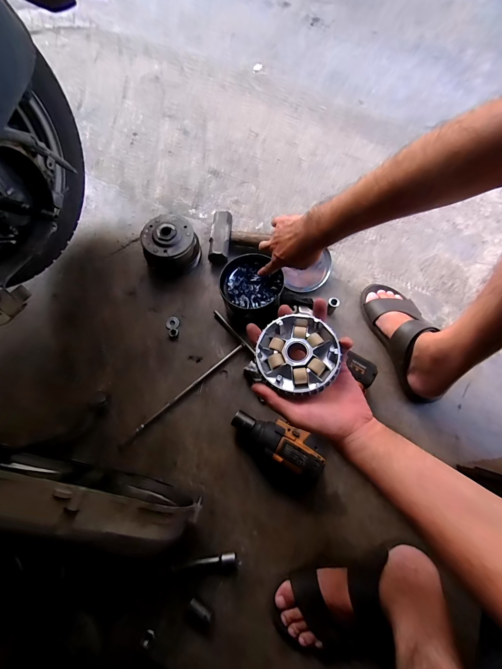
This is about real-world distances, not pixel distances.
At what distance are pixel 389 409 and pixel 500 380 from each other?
0.869 ft

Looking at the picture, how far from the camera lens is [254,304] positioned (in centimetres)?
55.5

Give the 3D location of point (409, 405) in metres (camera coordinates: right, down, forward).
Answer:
(0.314, 0.140, 0.574)

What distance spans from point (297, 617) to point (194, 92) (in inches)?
59.09

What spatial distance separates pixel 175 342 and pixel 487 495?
525 mm

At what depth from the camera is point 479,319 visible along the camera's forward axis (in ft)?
1.39

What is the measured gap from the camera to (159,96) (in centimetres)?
102.7

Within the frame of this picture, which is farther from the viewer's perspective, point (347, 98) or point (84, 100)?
point (347, 98)

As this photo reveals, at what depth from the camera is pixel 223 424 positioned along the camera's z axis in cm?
55.5

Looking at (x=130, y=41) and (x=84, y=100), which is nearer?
(x=84, y=100)

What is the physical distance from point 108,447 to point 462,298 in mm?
845

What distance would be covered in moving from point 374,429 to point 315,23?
2.23 metres

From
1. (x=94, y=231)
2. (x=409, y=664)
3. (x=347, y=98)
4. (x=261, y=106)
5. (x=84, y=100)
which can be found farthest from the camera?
(x=347, y=98)

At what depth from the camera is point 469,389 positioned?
600mm

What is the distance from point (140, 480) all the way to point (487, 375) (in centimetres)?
71.8

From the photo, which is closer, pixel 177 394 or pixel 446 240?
pixel 177 394

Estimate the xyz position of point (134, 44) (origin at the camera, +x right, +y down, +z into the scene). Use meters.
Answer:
(-0.537, -1.338, 1.338)

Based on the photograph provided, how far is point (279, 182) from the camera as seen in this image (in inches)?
33.05

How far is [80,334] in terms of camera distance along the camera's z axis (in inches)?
23.93

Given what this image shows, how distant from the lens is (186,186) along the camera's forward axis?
806 millimetres

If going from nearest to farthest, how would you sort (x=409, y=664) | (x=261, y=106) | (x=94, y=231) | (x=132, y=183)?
(x=409, y=664) → (x=94, y=231) → (x=132, y=183) → (x=261, y=106)

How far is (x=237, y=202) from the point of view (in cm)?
79.4

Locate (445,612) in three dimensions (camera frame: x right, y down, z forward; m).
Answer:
(0.227, 0.324, 0.337)
